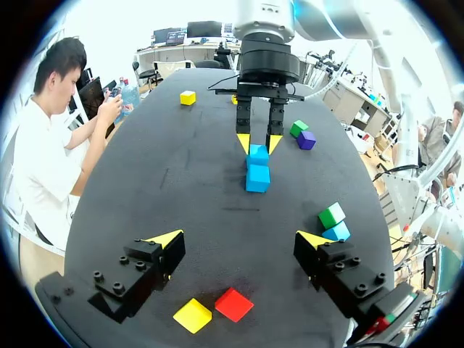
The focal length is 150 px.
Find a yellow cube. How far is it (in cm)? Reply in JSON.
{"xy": [187, 97], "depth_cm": 34.3}
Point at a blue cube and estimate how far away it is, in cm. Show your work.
Position in the image: (258, 175)
Endpoints: (257, 191), (259, 165)
Apparent size = √((259 - 257)² + (191 - 165)²) = 26 px
Real size ≈ 4.0 cm
Distance = focal length × real size / apparent size = 150 × 4.0 / 26 = 23.1 cm
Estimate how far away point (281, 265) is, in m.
0.18
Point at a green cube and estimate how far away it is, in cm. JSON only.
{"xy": [332, 215], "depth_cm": 20.1}
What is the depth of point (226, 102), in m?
0.39
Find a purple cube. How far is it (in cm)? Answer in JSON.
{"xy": [307, 139], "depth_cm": 29.4}
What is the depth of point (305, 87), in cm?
61.6
